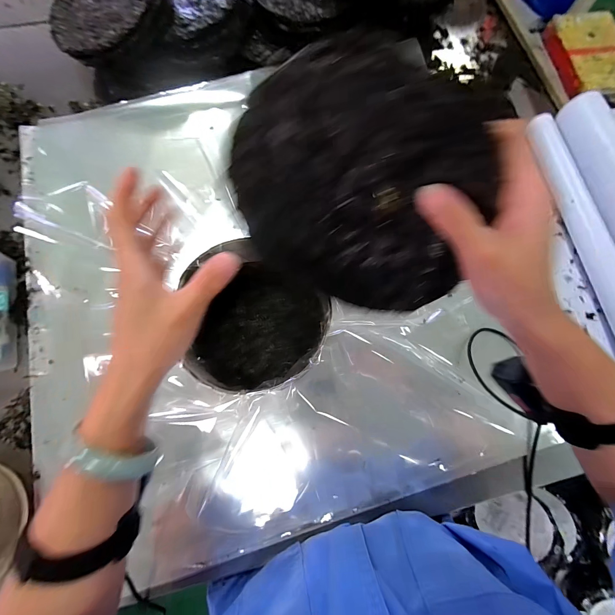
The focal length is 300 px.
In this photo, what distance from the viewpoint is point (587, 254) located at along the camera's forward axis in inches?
18.74

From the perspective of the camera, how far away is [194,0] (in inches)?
20.55

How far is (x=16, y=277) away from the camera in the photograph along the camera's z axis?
45.1 cm

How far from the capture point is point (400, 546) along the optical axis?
283 millimetres

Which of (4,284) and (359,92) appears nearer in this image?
(359,92)

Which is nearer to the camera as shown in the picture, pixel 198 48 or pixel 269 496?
pixel 269 496

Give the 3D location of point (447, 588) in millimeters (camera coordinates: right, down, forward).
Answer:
(111, 224, 241)

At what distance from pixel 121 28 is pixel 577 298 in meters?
0.837

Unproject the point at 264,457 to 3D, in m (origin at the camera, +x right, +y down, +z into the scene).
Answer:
(-0.058, 0.205, 0.414)

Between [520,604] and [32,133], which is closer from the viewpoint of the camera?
[520,604]

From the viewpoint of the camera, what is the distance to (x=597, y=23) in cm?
56.1

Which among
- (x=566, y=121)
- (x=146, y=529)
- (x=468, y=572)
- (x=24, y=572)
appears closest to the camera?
(x=24, y=572)

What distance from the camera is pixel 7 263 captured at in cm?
43.9

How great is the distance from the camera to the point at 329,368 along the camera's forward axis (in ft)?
1.554

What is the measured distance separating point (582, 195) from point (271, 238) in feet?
1.744

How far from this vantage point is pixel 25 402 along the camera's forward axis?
411 millimetres

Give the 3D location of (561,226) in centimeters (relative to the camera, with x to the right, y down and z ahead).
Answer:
(42.1, -13.4, 50.1)

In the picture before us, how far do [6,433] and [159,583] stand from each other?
0.280 metres

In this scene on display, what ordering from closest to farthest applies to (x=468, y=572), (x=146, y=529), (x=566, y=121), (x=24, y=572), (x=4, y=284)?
(x=24, y=572) → (x=468, y=572) → (x=146, y=529) → (x=4, y=284) → (x=566, y=121)

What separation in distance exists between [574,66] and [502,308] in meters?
0.646

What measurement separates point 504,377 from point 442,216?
0.632 feet

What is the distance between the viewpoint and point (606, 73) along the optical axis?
1.766ft

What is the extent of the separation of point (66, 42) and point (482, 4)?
2.676ft
